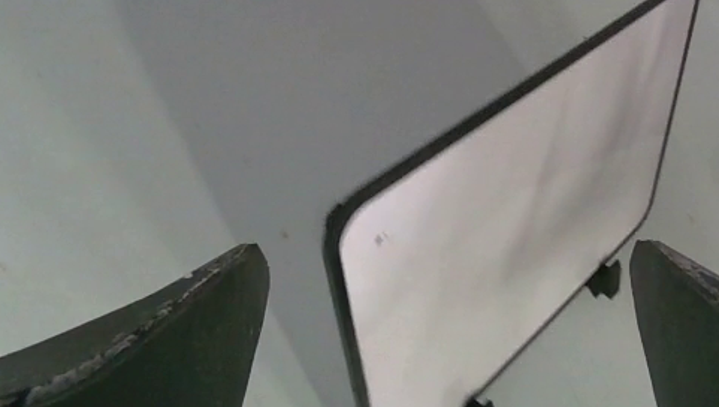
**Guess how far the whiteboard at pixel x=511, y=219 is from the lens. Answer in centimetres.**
32.5 cm

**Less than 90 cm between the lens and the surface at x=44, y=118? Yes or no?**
yes

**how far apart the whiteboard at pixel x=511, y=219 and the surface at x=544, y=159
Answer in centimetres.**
3.5 cm

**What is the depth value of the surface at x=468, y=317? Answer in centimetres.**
34.1 cm

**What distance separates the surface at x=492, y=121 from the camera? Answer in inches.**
10.7 in

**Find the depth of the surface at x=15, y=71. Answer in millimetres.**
385 mm

